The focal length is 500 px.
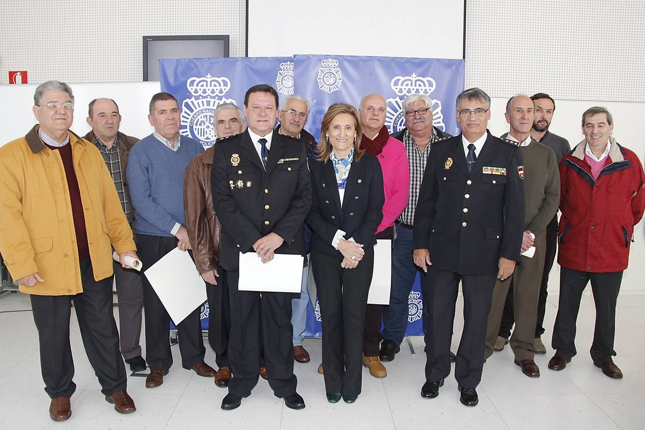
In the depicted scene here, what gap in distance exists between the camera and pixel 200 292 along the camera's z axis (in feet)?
10.7

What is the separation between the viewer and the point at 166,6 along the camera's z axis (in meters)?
5.19

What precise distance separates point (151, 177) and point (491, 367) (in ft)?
8.67

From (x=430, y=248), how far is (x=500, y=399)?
3.33 feet

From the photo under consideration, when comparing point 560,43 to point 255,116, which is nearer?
point 255,116

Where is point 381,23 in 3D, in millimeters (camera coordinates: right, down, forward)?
(588, -1929, 5023)

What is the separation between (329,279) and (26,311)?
334 centimetres

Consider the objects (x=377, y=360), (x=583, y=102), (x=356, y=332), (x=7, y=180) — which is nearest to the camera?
(x=7, y=180)

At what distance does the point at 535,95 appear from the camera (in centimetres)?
375

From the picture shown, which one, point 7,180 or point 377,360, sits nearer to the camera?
point 7,180

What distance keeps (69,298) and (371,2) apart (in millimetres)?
3931

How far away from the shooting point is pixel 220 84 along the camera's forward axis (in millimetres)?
3905

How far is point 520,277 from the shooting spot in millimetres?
3489

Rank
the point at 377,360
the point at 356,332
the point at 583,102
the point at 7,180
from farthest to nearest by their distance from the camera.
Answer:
the point at 583,102
the point at 377,360
the point at 356,332
the point at 7,180

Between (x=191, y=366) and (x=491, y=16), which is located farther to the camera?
(x=491, y=16)

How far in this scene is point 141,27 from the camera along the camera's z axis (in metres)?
5.23

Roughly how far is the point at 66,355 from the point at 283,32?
361 cm

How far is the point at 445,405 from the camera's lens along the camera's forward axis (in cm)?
298

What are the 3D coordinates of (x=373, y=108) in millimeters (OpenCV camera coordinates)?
(337, -700, 3282)

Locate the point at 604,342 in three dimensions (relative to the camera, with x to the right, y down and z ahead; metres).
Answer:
(1.91, 0.86, 3.43)

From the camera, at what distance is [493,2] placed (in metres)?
5.18

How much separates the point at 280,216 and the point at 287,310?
55 centimetres

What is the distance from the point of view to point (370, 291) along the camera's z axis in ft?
10.2
